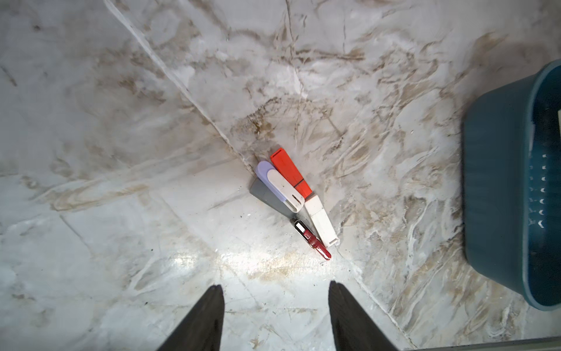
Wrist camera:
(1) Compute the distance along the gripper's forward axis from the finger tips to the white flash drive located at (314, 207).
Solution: approximately 113 mm
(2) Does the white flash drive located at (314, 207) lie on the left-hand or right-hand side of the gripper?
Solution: right
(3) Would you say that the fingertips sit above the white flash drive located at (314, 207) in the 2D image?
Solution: no
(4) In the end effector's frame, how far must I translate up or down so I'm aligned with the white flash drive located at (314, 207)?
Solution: 31 mm down
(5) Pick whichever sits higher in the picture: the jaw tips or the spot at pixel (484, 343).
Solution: the jaw tips
